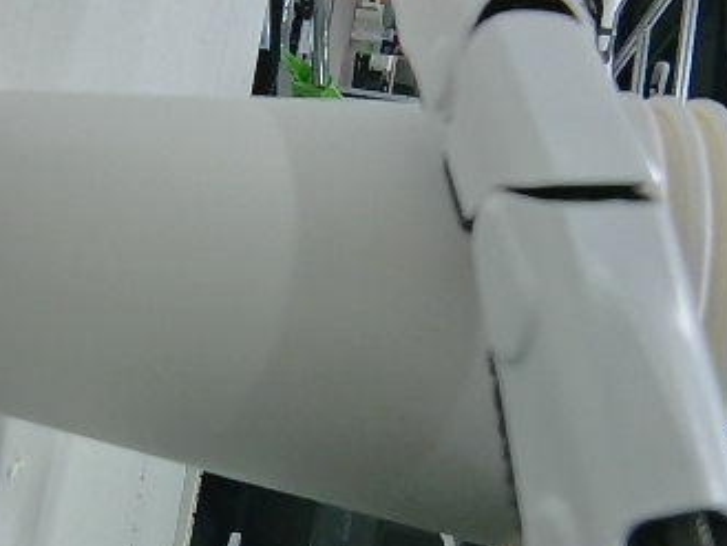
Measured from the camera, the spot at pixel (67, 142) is 6.0 in away.
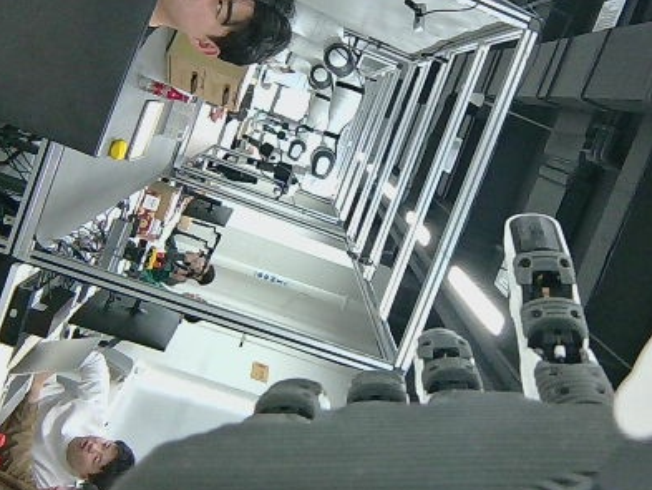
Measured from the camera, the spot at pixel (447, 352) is 9.8 in away.
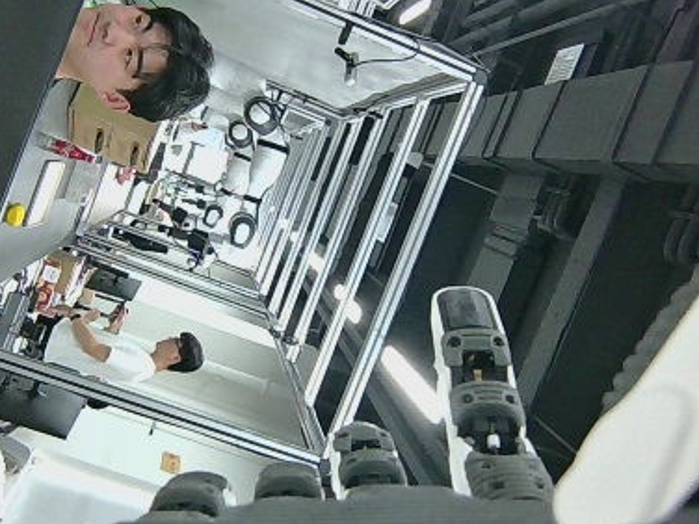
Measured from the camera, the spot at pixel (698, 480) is 3.8 in away.
